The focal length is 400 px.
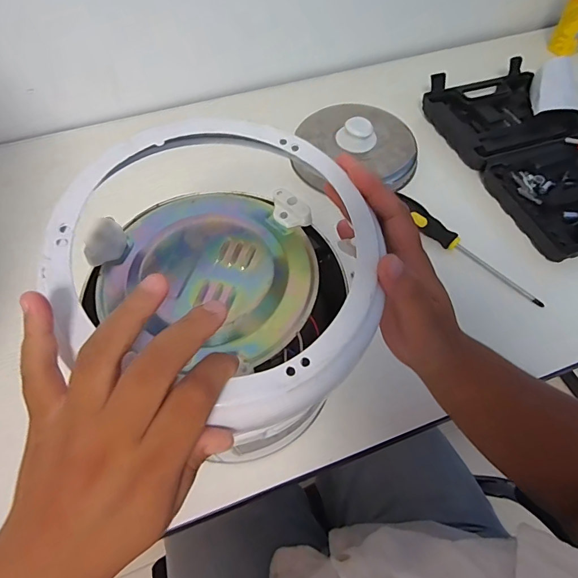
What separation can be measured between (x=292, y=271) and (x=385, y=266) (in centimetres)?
8.6

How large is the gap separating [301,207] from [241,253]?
59 mm

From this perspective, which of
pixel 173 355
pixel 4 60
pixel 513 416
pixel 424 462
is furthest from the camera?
pixel 4 60

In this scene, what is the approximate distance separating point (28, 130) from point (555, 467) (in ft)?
2.51

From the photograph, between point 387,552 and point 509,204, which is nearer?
point 387,552

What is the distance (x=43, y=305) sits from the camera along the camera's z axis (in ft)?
0.61

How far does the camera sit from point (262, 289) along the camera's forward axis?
10.98 inches

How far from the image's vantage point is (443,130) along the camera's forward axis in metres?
0.62

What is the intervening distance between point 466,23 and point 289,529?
4.119 feet

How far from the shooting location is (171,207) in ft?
1.06

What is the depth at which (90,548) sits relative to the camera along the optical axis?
17.2 centimetres

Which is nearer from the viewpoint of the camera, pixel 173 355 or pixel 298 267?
pixel 173 355

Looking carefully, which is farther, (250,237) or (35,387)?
(250,237)

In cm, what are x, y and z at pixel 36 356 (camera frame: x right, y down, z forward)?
(-11.4, 3.1, 18.1)

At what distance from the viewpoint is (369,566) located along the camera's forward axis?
11.59 inches

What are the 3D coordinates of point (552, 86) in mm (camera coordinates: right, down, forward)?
(422, -323, 638)

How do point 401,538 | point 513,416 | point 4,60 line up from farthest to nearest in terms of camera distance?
1. point 4,60
2. point 401,538
3. point 513,416

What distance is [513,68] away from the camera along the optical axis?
0.68 metres

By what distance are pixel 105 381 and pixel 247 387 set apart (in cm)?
6.5

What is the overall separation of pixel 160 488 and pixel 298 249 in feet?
0.60

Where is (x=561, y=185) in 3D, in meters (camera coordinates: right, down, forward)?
(0.380, -0.144, 0.555)

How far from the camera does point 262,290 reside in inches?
10.96

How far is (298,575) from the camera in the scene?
419mm
